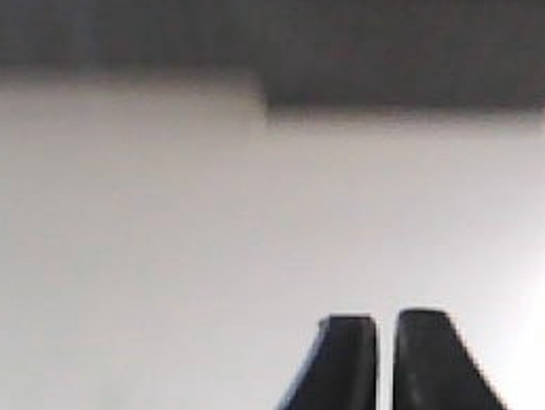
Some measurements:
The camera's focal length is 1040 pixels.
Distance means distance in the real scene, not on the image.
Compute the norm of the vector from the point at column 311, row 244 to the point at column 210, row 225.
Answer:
Straight line: 0.27 metres.
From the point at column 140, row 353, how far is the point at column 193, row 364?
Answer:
Approximately 0.20 metres.
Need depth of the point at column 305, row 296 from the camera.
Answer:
Maybe 2.77 metres.
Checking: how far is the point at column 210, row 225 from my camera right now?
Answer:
Approximately 2.76 metres.
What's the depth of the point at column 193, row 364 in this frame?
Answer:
Close to 2.83 metres.
